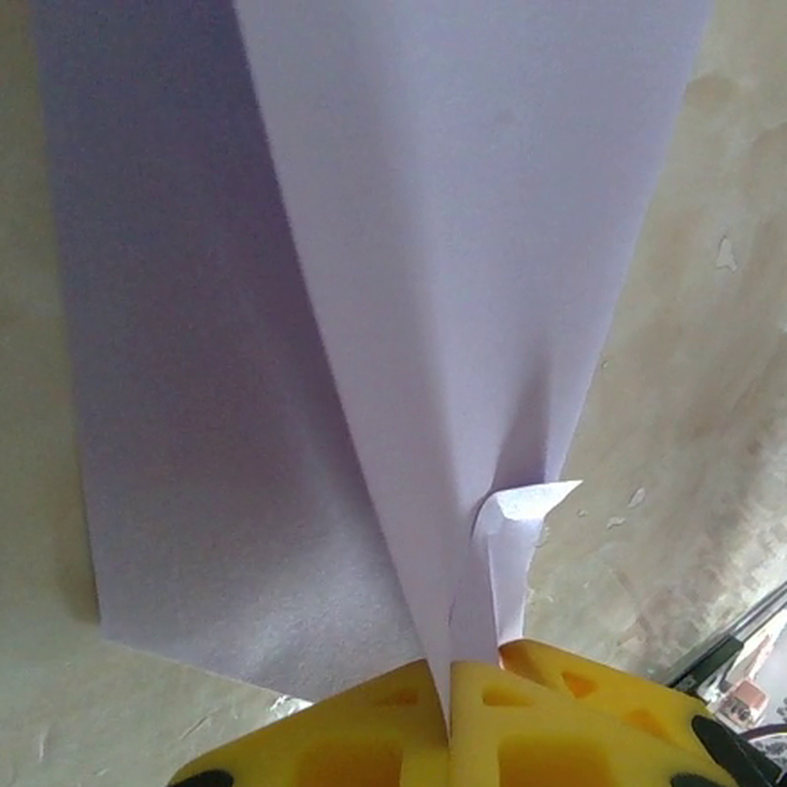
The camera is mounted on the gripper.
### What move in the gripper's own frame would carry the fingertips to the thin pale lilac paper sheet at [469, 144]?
right 0.2 cm, up 6.6 cm, forward 2.7 cm

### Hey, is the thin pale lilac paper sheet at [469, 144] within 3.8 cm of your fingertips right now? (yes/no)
no

